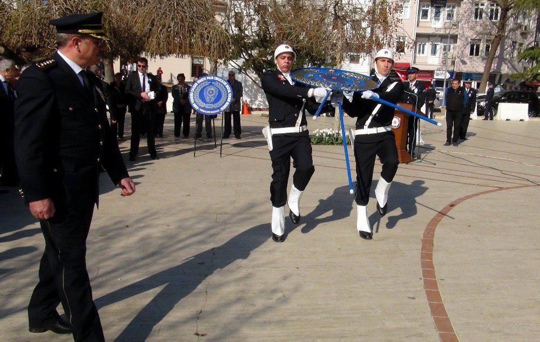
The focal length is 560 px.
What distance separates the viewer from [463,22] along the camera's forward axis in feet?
185

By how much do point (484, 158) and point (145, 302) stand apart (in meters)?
11.1

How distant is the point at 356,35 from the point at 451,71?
38.7 metres

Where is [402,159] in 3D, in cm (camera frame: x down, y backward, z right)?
(-23, -1191, 281)

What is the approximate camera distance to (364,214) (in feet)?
20.8

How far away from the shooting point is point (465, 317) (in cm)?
429

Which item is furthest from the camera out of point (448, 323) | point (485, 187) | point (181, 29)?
point (181, 29)

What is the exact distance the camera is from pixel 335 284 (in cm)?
495

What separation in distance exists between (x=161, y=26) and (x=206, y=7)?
143cm

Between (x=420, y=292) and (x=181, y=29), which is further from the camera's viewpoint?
(x=181, y=29)

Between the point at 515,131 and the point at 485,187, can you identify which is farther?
the point at 515,131

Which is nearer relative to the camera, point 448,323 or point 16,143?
point 16,143

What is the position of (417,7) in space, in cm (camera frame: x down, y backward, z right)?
(-1620, -5575, 1459)

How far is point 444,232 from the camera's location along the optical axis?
6.63m

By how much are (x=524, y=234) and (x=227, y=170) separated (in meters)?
5.58

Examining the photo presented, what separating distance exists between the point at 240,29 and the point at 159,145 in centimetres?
495

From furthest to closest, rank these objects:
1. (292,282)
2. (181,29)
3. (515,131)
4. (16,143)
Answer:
(515,131), (181,29), (292,282), (16,143)

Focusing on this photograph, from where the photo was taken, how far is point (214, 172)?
33.9ft

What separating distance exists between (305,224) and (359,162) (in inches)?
41.3

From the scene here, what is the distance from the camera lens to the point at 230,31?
638 inches

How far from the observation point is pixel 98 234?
627 cm

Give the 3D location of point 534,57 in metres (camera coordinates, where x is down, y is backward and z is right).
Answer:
(-7.60, -37.78, 17.76)

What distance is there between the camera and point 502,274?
208 inches
